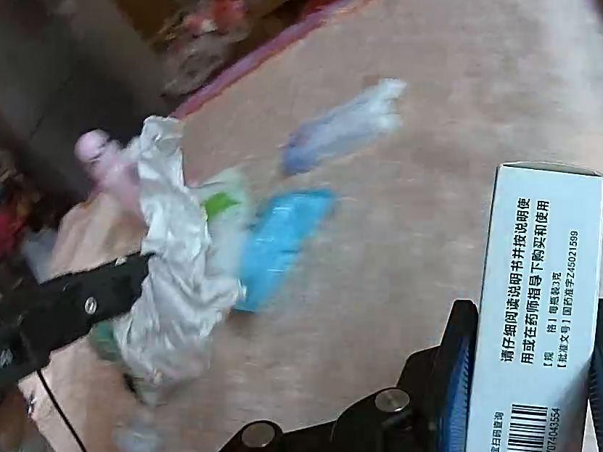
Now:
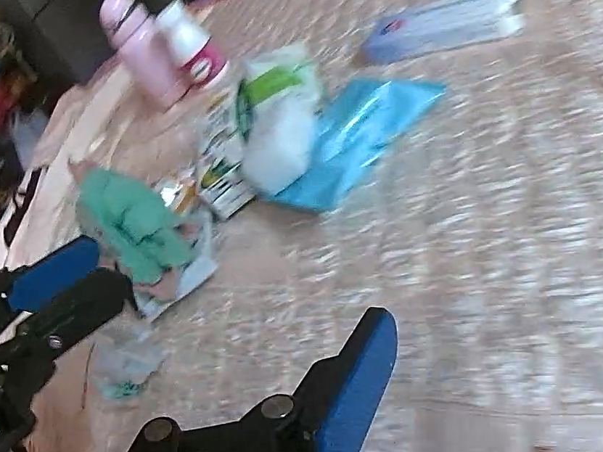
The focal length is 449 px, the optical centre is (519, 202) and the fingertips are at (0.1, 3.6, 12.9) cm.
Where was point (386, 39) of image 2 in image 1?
[297, 152]
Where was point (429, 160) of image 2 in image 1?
[327, 258]
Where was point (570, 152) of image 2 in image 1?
[429, 236]
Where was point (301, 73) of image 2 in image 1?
[238, 193]
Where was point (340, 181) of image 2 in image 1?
[259, 285]
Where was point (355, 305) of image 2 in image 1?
[286, 379]
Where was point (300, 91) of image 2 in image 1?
[237, 209]
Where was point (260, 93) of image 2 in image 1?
[211, 212]
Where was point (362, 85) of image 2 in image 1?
[275, 201]
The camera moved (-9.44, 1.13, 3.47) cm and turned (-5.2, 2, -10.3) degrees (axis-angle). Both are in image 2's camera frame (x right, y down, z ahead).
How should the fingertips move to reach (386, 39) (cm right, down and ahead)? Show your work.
In image 1: (297, 152)
Lens distortion: too large to triangulate
Depth ≈ 31.3 cm
Right of the camera ≈ -10.1 cm
Down from the camera ≈ -12.3 cm
Offset = (right, down, depth) - fingertips = (-10.1, -12.3, 31.3) - (0.1, 3.6, 12.9) = (-10.2, -15.9, 18.4) cm
Is that point where the fingertips would close? no
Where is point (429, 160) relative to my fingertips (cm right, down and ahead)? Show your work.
In image 1: (327, 258)
Lens distortion: too large to triangulate
Depth ≈ 25.5 cm
Right of the camera = (x - centre x) × depth / focal length = (429 - 519) × 25.5 / 449 = -5.1 cm
Down from the camera = (y - centre y) × depth / focal length = (160 - 202) × 25.5 / 449 = -2.4 cm
Offset = (right, down, depth) - fingertips = (-5.1, -2.4, 25.5) - (0.1, 3.6, 12.9) = (-5.2, -6.0, 12.6) cm
Is that point where the fingertips would close? no
